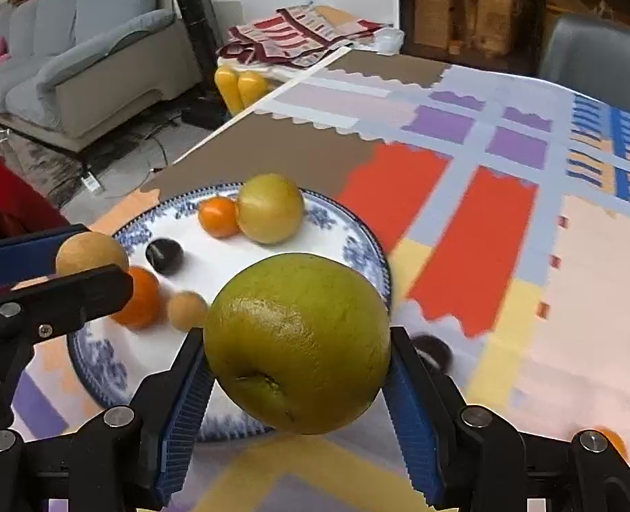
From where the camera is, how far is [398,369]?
9.6 centimetres

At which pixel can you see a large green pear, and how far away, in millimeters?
(297, 341), 87 millimeters

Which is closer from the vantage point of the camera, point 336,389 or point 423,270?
point 336,389

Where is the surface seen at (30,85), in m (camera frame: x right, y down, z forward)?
(-1.456, -0.850, 1.639)

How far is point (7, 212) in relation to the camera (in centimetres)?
40.1

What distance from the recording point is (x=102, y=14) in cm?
181.4

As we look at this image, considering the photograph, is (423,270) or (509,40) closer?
(423,270)

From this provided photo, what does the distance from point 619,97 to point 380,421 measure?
57.7 cm

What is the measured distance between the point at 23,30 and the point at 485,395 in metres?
3.65

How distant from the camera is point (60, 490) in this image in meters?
0.06

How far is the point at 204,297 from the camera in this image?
0.28 meters

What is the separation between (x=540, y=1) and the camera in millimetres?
847

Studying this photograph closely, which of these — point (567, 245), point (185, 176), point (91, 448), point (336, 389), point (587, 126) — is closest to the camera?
point (91, 448)

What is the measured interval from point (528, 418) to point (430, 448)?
0.17 metres

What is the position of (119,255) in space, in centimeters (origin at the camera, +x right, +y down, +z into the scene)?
(-7.4, 0.1, 14.7)

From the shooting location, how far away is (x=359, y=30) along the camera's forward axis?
129.6 cm

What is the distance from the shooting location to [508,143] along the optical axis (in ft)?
1.27

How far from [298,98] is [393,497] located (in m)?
0.44
